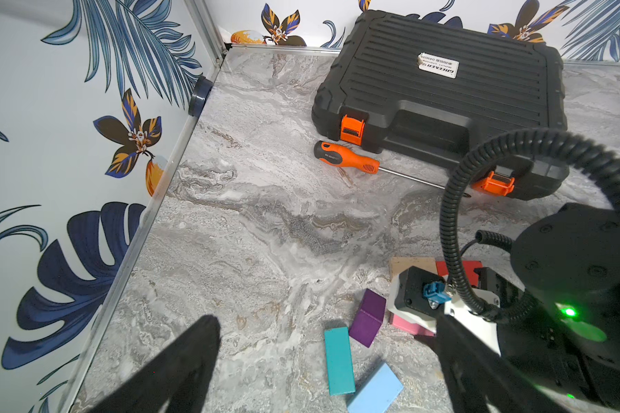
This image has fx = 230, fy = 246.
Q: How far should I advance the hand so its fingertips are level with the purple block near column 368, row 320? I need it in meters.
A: The purple block near column 368, row 320 is 0.12 m ahead.
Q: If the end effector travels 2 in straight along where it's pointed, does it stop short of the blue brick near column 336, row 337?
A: Yes.
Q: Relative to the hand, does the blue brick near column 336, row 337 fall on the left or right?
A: The blue brick near column 336, row 337? right.
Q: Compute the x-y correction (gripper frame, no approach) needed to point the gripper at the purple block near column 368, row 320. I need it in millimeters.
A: Go 49 mm to the right and 160 mm down.
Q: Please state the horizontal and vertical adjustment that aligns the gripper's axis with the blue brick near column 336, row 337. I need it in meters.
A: To center the blue brick near column 336, row 337 on the tool axis, the gripper moves 0.01 m to the right and 0.18 m down.
